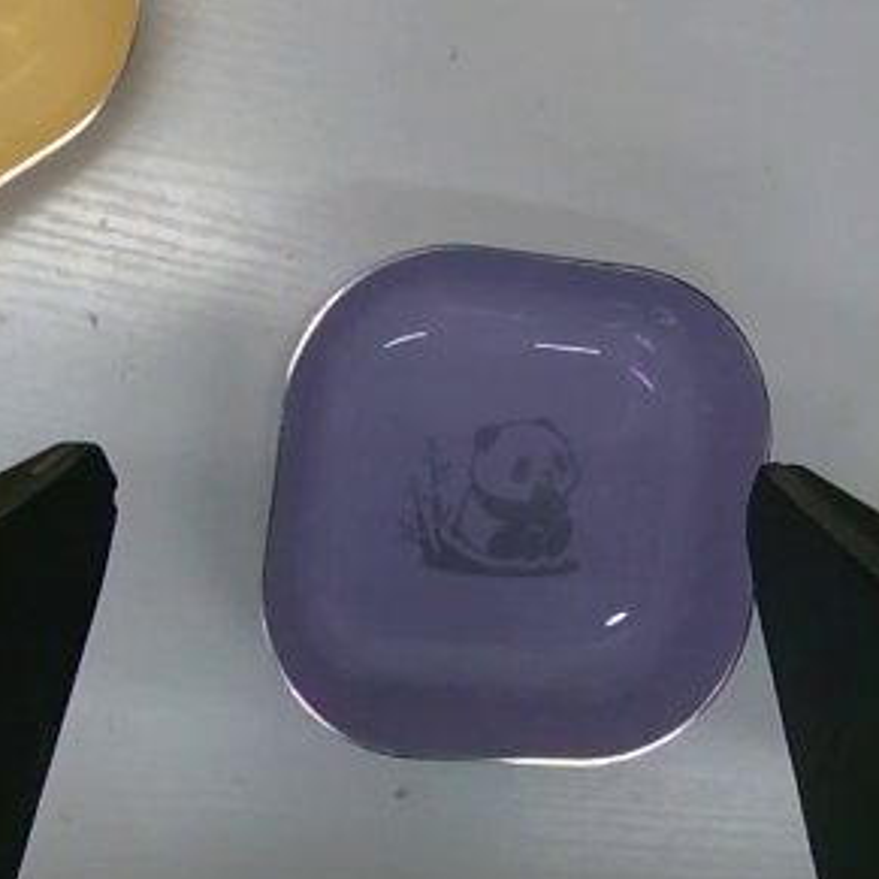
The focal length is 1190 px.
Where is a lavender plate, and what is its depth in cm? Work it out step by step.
Position in the image: (521, 454)
Edge pixels: (493, 755), (539, 258)
Size in the image = sqrt((539 - 493)**2 + (755 - 258)**2) = 499 px
True size ~ 14.6 cm
Depth = focal length * true size / size in the image = 1190 * 14.6 / 499 = 34.8 cm
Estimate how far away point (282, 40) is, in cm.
34.8
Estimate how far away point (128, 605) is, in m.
0.341
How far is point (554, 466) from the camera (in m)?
0.365
